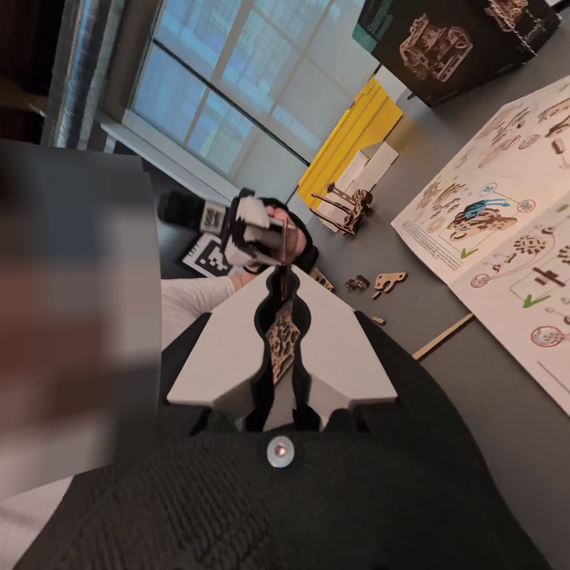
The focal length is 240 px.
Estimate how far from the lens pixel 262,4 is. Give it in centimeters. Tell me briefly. In camera coordinates, pixel 262,4 has a depth of 224.7 centimeters.
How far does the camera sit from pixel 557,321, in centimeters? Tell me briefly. Along the camera's viewing axis, pixel 557,321 is 10.4 centimeters out.
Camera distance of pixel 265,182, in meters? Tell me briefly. The depth of pixel 265,182 is 2.949 meters.
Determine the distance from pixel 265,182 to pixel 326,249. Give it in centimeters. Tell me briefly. Pixel 265,182 and pixel 326,249 are 276.8 centimeters apart.
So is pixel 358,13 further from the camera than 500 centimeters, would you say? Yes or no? no
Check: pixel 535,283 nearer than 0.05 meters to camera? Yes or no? no
